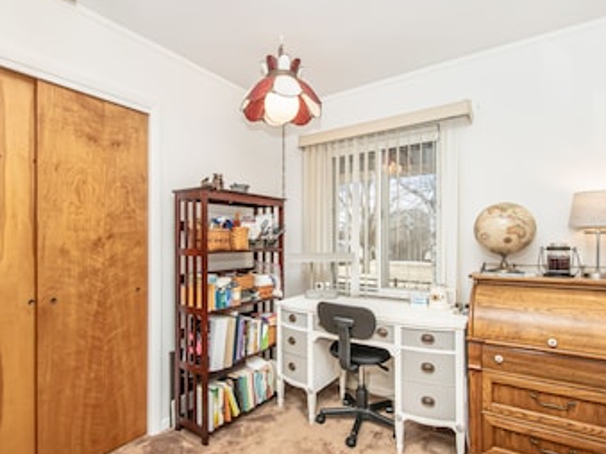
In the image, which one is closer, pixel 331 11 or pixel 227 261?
pixel 331 11

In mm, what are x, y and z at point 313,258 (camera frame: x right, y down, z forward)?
(77, 252, 2858)

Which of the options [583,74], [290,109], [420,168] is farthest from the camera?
[420,168]

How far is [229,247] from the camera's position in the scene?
2.55m

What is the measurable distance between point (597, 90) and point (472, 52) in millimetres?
795

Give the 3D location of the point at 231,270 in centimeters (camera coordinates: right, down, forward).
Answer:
(-56, 35, 285)

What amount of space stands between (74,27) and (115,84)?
330mm

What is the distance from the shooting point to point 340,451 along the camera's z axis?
86.1 inches

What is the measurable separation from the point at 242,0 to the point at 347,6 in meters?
0.58

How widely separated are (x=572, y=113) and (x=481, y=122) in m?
0.51

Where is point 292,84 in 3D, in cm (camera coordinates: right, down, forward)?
(-5, -67, 179)

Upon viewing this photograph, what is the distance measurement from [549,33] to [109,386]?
11.4 feet

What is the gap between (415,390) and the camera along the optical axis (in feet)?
7.13

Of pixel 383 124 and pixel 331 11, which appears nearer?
pixel 331 11

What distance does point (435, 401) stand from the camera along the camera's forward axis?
6.93 ft

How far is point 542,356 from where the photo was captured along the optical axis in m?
1.83

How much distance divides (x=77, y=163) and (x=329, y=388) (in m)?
2.49

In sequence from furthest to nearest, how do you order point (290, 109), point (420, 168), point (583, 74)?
1. point (420, 168)
2. point (583, 74)
3. point (290, 109)

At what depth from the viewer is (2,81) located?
1832mm

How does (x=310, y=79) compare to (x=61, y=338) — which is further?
(x=310, y=79)

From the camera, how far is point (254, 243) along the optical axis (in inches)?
109

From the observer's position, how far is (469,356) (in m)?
1.99

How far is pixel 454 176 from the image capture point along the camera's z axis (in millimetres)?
2671
